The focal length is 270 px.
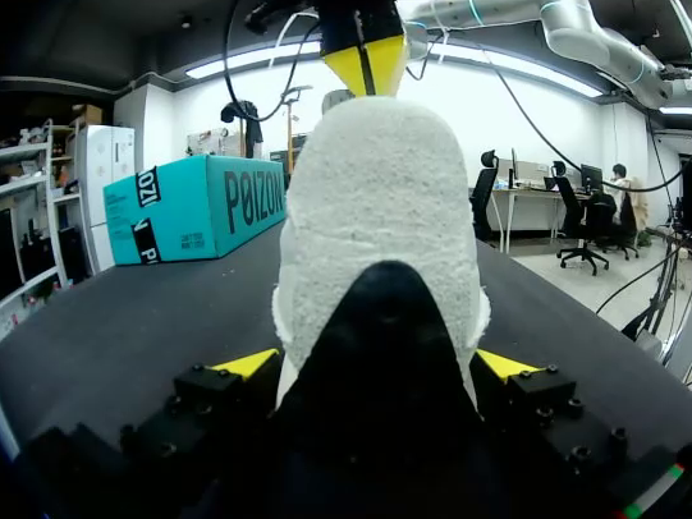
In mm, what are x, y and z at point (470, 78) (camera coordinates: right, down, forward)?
(1476, -2273, 2533)

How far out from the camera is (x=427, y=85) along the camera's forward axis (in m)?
2.628

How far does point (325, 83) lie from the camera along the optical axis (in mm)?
2741

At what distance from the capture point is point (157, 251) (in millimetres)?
376

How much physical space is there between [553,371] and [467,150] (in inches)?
133.56

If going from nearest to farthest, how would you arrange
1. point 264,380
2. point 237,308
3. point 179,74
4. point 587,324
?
point 264,380 < point 587,324 < point 237,308 < point 179,74

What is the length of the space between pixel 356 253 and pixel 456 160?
3.8cm

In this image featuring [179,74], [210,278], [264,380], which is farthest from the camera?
[179,74]

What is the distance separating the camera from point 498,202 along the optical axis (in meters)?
2.786

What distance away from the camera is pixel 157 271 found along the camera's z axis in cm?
33.9

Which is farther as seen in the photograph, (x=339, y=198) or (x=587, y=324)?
(x=587, y=324)

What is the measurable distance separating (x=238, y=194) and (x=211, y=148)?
3.257m

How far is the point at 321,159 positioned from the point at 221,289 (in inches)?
9.30

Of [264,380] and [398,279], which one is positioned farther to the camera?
[264,380]

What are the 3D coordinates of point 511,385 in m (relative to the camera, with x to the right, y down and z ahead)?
(0.049, 0.038, 0.064)

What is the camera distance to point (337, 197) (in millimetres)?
68

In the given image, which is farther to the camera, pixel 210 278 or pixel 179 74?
pixel 179 74

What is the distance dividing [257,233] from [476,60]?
3445mm

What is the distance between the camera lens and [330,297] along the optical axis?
2.74 inches

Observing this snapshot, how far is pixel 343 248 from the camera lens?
0.224 ft

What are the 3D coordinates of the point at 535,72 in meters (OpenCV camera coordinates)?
(2.353, -2.463, 2.181)

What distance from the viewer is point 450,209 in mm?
67

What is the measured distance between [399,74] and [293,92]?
2.539 m
